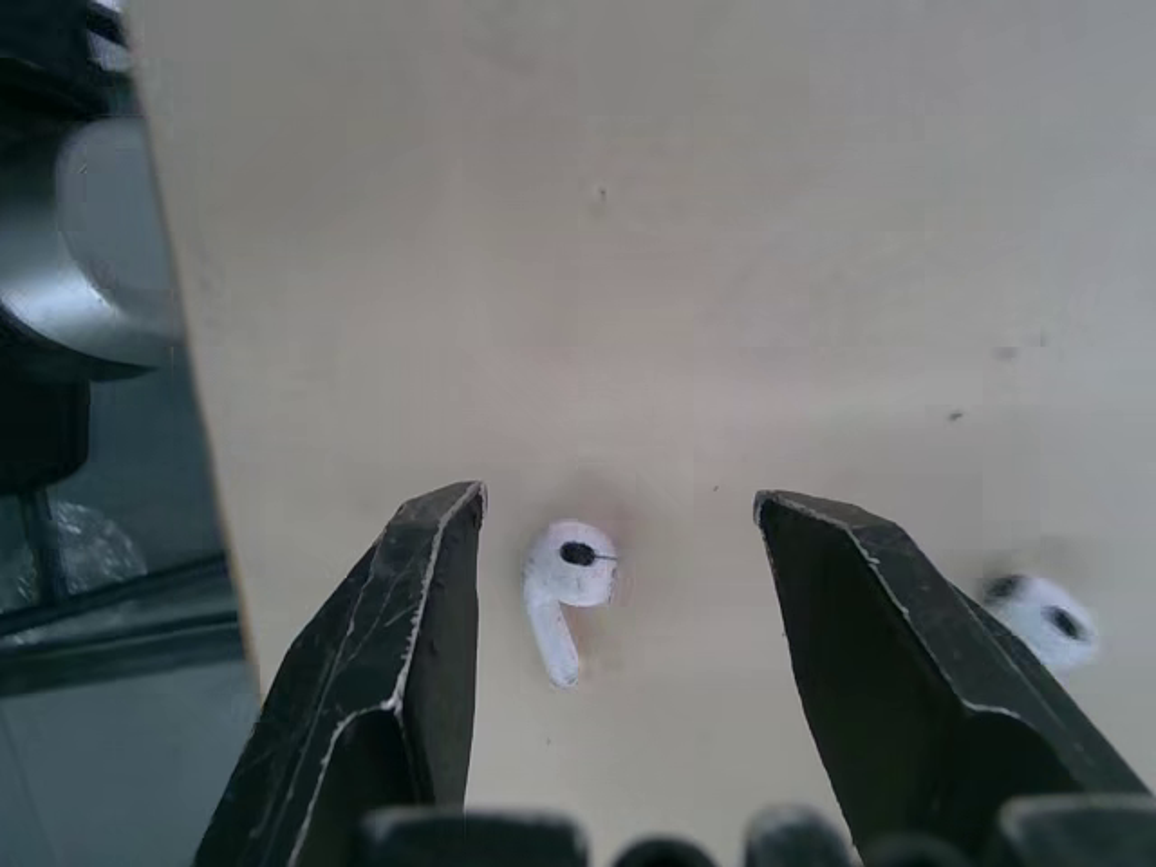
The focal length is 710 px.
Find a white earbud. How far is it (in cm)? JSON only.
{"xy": [571, 560], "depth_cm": 12.0}
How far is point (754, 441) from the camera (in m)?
0.117
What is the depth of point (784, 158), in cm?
11.5
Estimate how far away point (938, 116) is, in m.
0.113
